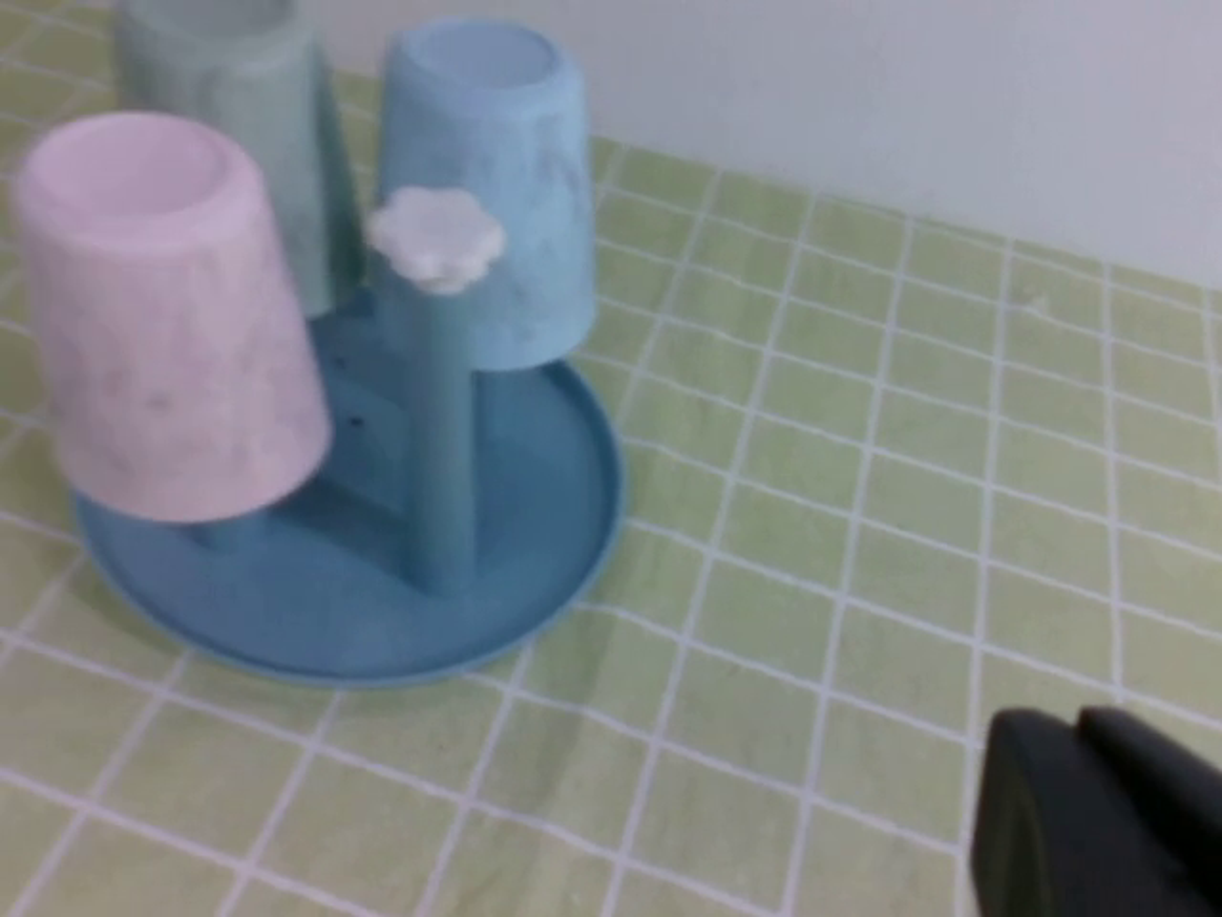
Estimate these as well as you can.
### Between the light blue cup at (487, 182) and the mint-green cup at (231, 115), which has the smaller pixel column number, counting from the image's left edge: the light blue cup at (487, 182) or the mint-green cup at (231, 115)?
the mint-green cup

### Would denying that the mint-green cup at (231, 115) is to the left of the light blue cup at (487, 182) be a mistake?
yes

